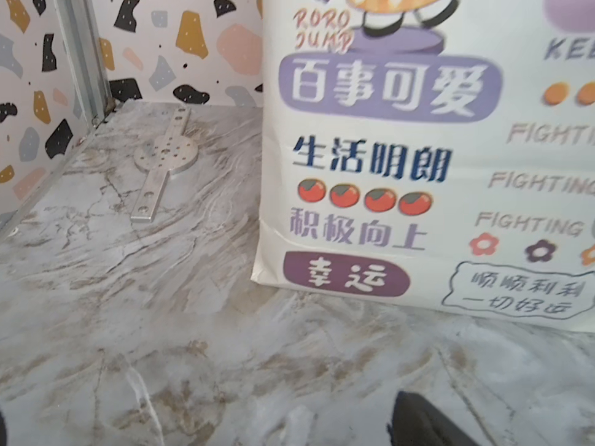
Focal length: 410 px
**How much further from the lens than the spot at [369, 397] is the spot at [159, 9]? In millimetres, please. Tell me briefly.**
215 millimetres farther.

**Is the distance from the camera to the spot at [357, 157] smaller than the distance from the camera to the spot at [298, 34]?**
no

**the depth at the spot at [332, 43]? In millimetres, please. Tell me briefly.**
It's about 191 millimetres away.

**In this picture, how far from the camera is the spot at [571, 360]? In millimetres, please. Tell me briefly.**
275 millimetres from the camera.

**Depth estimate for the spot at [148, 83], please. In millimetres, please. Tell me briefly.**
About 515 millimetres.

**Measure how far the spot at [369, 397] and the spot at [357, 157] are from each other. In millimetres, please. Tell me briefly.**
120 millimetres or so.

